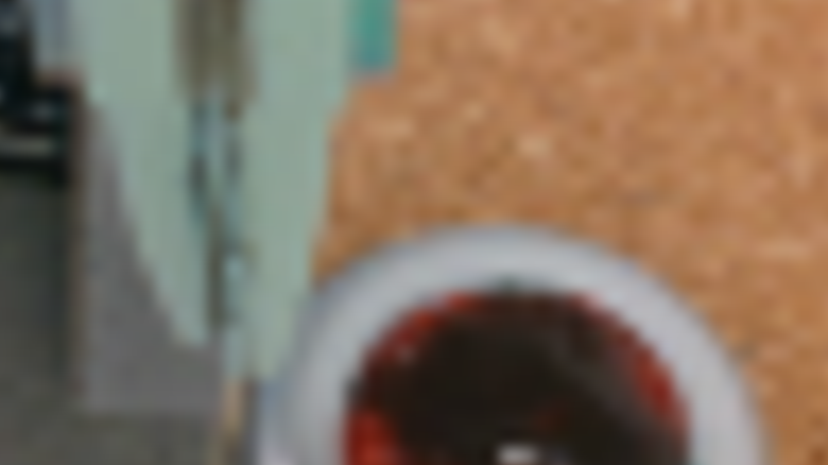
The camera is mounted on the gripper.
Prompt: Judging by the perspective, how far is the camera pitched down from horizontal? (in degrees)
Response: 54

